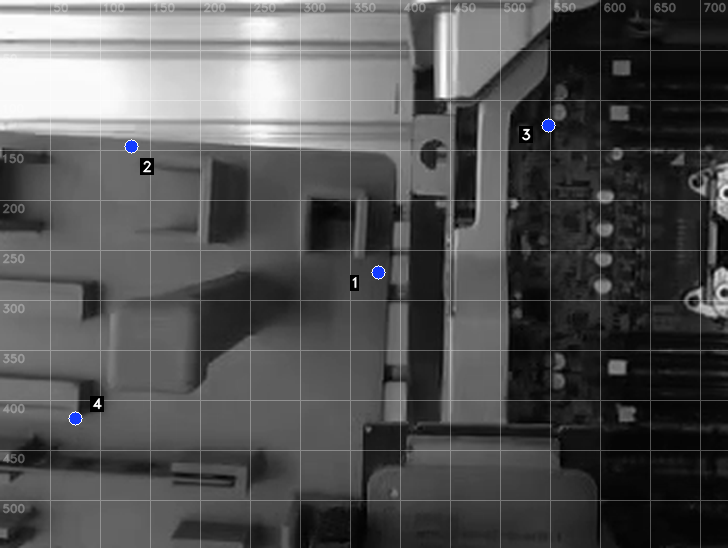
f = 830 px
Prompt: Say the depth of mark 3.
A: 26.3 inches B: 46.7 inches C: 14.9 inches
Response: C

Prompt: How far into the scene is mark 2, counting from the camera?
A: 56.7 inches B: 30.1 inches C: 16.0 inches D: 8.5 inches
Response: C

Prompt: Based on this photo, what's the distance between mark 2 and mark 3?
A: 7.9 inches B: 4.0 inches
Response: A

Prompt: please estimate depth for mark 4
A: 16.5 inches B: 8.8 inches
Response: A

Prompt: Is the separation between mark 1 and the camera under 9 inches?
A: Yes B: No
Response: B

